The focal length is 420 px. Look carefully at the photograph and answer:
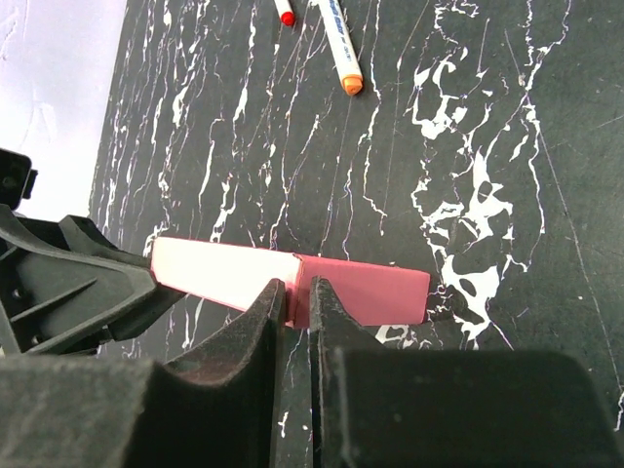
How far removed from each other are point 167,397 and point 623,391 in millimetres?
159

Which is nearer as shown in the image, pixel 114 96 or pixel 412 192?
pixel 412 192

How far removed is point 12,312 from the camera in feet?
0.71

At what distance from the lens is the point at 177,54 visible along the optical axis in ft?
1.52

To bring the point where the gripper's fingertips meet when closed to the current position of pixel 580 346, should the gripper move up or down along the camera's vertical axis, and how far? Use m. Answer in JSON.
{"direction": "down", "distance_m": 0.022}

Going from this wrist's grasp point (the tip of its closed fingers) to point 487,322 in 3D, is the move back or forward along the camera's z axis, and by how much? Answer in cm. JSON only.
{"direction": "forward", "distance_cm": 2.8}

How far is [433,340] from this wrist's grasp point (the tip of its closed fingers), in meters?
0.08

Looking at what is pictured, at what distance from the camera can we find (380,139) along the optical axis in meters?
0.23

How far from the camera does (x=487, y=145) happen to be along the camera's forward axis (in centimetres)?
18.8

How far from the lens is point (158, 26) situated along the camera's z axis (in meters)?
0.52

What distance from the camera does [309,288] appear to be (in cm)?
15.0

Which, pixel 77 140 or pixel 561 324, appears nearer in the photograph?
pixel 561 324

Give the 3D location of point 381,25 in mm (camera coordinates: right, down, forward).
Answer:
(41, -121, 245)

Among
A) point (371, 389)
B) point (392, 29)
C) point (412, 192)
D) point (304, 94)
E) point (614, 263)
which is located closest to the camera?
point (371, 389)

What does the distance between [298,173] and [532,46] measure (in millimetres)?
151

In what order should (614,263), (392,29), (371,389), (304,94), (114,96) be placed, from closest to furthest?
(371,389) < (614,263) < (392,29) < (304,94) < (114,96)

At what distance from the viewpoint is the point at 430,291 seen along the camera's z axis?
0.20 meters

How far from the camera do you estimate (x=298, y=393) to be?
253 mm

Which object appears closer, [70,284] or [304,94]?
[70,284]

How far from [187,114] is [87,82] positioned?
0.32 meters

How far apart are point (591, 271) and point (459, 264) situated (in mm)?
52

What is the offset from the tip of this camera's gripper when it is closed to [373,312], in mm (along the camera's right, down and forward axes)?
(30, 13, 23)

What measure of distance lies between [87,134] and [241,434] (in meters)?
0.69

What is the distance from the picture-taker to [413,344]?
0.657ft

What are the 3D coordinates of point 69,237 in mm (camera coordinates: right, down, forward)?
(-168, 2, 295)

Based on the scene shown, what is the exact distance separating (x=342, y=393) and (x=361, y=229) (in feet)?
0.66

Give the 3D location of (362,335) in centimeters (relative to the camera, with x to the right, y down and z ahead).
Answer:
(1.1, 2.2, 9.1)
